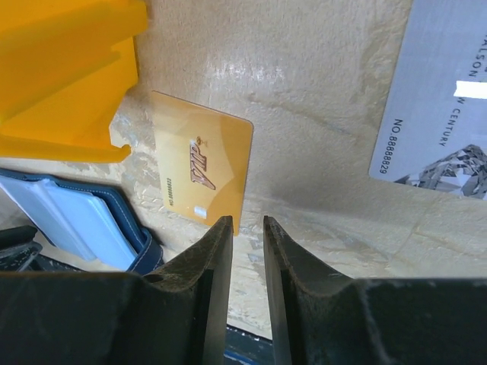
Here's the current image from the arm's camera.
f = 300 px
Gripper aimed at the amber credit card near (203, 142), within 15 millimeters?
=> no
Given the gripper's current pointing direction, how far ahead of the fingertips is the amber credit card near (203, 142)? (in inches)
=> 1.2
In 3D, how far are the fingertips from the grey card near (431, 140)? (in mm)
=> 87
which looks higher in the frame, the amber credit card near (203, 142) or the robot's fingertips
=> the amber credit card near (203, 142)
